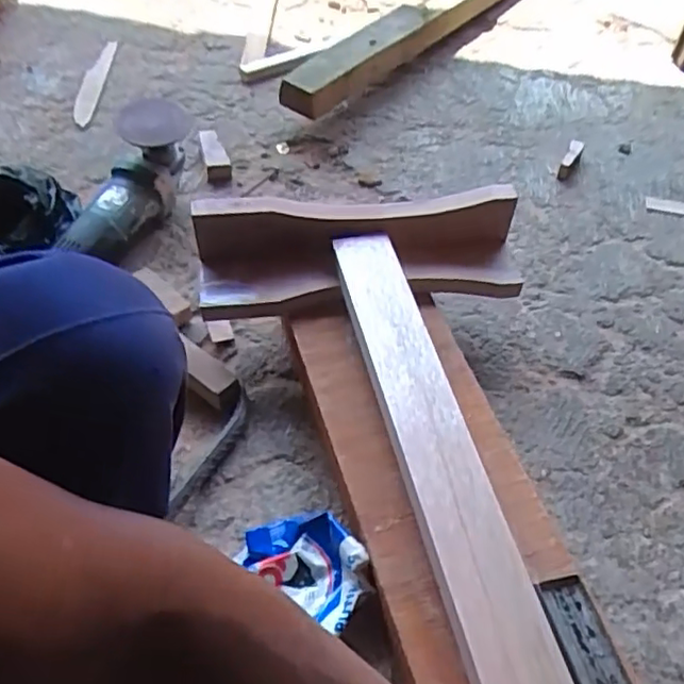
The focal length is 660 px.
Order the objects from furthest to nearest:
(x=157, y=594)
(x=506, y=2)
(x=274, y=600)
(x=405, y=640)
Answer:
(x=506, y=2) > (x=405, y=640) > (x=274, y=600) > (x=157, y=594)

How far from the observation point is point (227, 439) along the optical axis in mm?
643

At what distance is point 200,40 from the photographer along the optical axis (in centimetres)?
113.2

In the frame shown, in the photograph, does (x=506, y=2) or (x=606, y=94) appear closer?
(x=606, y=94)

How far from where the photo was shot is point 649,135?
0.993 metres

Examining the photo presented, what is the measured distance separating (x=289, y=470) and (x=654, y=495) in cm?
35.0

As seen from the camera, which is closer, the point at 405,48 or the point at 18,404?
the point at 18,404

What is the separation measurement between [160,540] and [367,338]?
0.350m

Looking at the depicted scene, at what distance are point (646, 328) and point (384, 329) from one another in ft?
1.162

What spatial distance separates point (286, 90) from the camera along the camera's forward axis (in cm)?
96.2

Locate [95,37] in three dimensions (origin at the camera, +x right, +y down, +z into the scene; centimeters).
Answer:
(-41.2, -50.8, 111.7)

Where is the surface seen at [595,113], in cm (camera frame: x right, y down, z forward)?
(39.9, -36.0, 102.7)

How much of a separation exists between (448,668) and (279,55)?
0.945m

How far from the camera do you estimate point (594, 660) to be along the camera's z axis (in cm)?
46.9

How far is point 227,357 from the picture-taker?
2.377 ft

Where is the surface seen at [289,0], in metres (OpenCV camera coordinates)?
(-0.097, -0.635, 1.230)

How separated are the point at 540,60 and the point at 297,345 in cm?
79.1

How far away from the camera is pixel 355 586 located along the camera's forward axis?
0.548 meters

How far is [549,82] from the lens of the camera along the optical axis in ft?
3.517

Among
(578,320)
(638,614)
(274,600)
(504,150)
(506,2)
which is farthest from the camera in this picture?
(506,2)

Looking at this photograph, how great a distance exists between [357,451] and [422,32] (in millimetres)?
783

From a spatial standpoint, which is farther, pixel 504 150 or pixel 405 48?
pixel 405 48

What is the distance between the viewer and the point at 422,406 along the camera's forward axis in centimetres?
55.4
